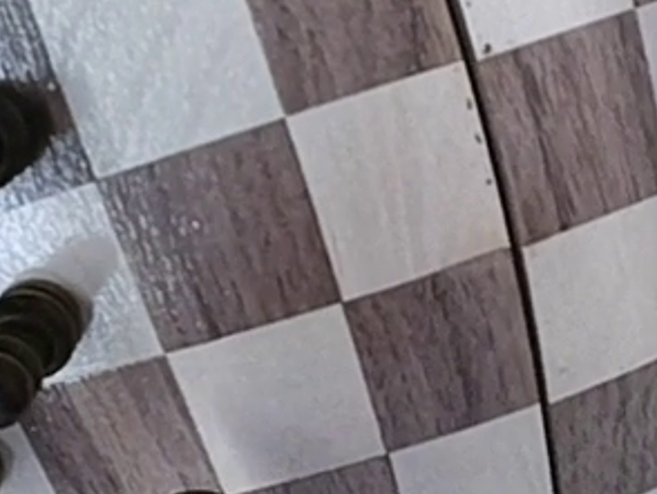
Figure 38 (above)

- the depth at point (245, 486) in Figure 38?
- 130 mm
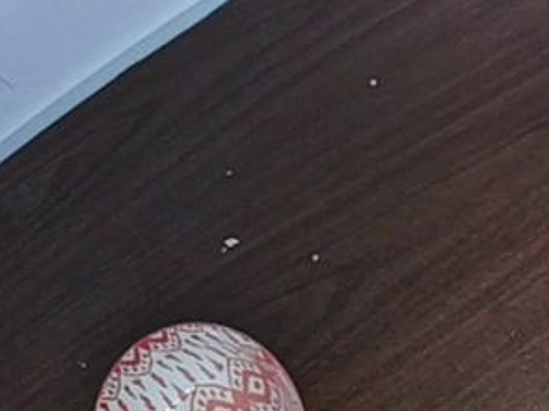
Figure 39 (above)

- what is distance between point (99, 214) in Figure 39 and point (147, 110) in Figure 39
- 84 mm
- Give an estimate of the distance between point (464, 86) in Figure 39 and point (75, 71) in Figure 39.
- 305 mm
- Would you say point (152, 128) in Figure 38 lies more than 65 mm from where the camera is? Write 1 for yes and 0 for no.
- 1
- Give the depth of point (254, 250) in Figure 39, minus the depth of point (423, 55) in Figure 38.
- 276 mm
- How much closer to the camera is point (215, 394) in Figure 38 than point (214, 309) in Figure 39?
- 254 mm
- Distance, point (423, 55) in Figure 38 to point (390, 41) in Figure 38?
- 5 mm
